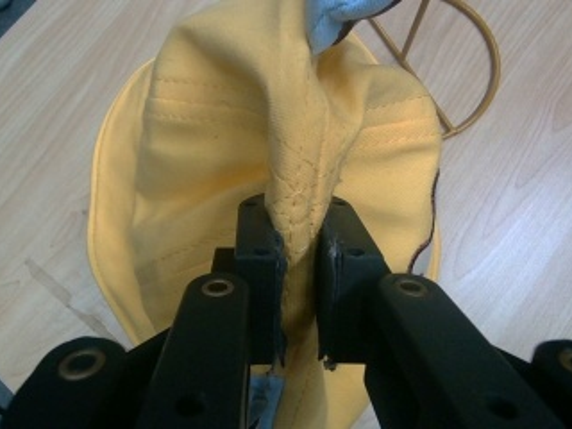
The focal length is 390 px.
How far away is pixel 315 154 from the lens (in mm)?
89

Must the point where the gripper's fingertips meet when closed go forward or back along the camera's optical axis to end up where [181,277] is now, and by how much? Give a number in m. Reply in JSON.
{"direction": "forward", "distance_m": 0.018}

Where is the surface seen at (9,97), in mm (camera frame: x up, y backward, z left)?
(114, -355, 268)

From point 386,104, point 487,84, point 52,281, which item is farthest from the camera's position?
point 487,84

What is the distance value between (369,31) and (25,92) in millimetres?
330

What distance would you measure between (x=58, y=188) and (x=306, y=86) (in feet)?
1.045

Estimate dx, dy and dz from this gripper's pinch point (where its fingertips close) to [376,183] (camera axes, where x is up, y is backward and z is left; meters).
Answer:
(0.018, -0.018, -0.029)

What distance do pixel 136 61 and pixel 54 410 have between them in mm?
372

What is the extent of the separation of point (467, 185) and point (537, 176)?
0.054 m

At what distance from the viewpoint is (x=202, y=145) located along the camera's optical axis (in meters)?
0.126

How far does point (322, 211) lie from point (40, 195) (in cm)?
32.7

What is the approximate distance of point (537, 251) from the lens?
1.010 ft

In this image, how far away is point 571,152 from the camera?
326 mm

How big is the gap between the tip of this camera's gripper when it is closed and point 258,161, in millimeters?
29

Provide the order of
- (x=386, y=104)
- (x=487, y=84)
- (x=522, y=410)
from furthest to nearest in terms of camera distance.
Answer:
(x=487, y=84) → (x=386, y=104) → (x=522, y=410)

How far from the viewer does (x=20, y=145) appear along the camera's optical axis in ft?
1.120

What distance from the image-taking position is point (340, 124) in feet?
0.316

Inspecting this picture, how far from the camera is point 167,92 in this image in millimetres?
120

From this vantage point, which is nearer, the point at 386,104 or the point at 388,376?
the point at 388,376

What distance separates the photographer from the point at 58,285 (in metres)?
0.309

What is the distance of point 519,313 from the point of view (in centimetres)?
29.7

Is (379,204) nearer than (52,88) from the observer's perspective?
Yes

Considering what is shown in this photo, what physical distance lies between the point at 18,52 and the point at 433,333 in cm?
45.8

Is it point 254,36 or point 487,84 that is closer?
point 254,36

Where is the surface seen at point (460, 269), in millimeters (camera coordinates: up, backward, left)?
(-42, -306, -132)

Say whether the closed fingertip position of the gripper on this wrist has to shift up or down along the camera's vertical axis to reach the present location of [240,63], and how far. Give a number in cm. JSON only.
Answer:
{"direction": "up", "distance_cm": 4.6}

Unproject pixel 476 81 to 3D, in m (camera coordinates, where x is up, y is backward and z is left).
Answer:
(0.114, -0.343, -0.162)
